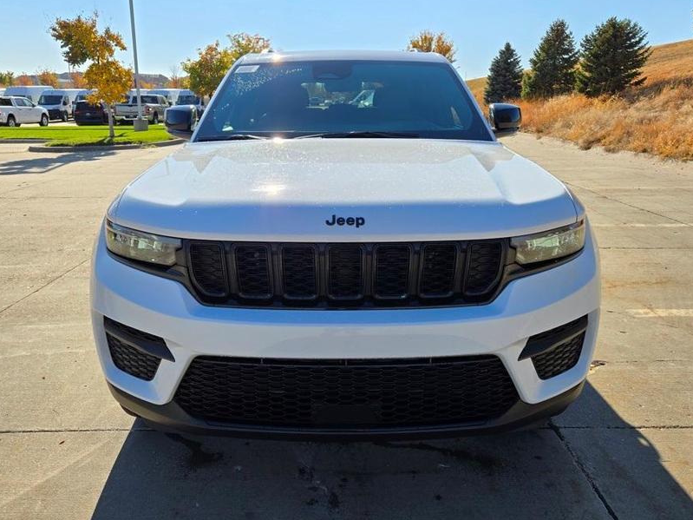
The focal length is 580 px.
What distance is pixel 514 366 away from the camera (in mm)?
2000

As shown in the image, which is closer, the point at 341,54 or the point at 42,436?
the point at 42,436

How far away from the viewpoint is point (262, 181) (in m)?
2.19

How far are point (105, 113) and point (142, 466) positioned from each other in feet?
107

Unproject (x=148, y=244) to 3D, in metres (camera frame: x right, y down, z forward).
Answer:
(-0.71, -0.06, 2.08)

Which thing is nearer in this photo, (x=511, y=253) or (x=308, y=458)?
(x=511, y=253)

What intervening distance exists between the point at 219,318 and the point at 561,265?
1247mm

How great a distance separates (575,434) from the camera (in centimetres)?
277

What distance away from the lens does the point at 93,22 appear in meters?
18.8

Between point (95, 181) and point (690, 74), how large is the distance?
3706cm

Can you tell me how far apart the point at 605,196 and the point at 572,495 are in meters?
8.04

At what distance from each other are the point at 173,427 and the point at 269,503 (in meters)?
0.51

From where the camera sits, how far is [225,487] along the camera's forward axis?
7.85 ft

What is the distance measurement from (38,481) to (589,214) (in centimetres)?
713

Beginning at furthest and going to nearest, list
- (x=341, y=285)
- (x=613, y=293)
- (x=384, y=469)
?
1. (x=613, y=293)
2. (x=384, y=469)
3. (x=341, y=285)

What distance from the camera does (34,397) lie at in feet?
10.1

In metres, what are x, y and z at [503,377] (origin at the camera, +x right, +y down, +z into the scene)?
(0.54, 0.41, 2.02)

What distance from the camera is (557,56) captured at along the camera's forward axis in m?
40.3

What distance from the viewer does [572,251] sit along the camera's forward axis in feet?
7.21

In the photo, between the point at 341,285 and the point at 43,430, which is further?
the point at 43,430

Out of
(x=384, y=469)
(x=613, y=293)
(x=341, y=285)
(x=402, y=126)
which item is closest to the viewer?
(x=341, y=285)

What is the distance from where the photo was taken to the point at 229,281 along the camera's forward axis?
6.57ft

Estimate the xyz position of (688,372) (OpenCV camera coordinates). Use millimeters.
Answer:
(1972, 650, 3373)
